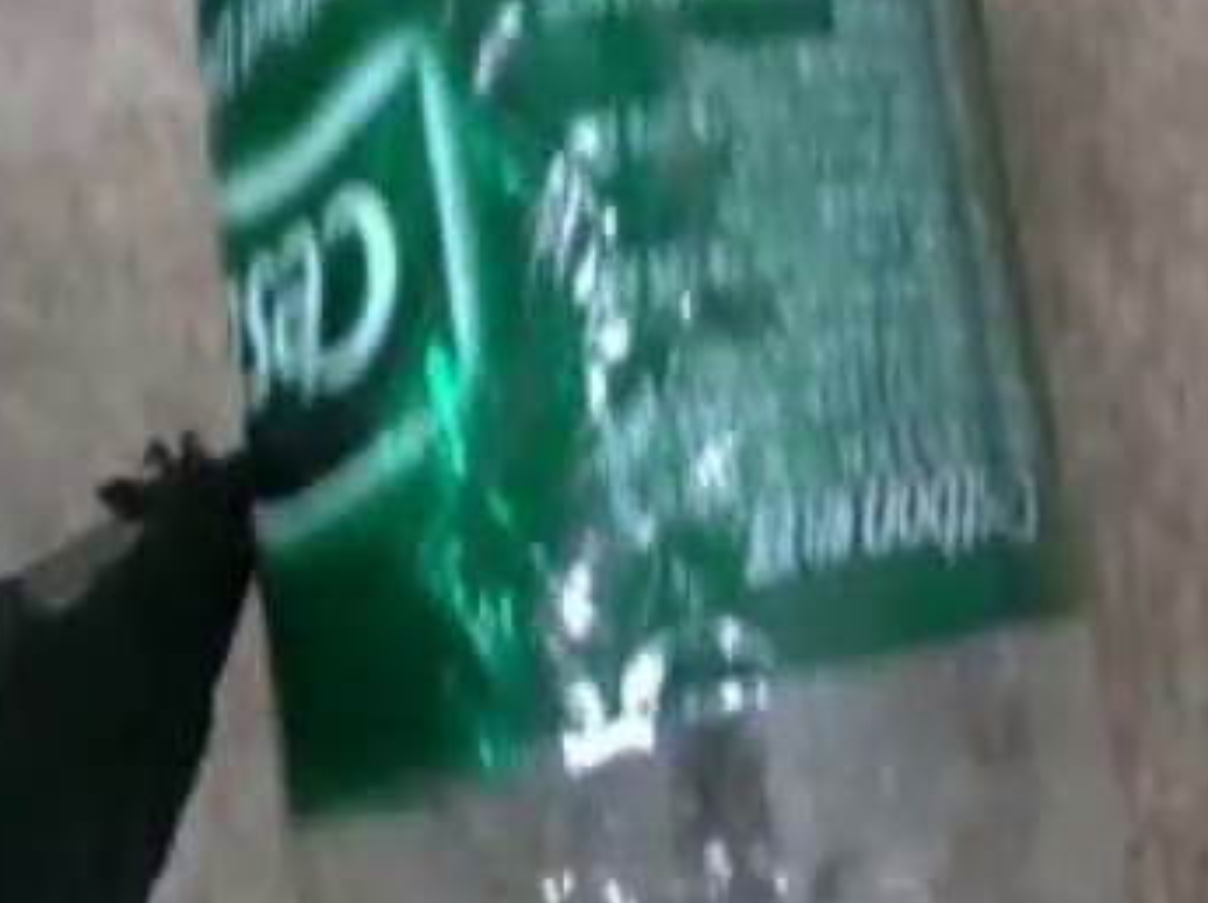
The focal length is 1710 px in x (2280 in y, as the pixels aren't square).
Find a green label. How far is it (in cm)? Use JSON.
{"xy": [589, 1], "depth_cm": 10.6}
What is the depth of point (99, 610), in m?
0.102
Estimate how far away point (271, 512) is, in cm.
11.7
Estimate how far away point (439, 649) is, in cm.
10.7
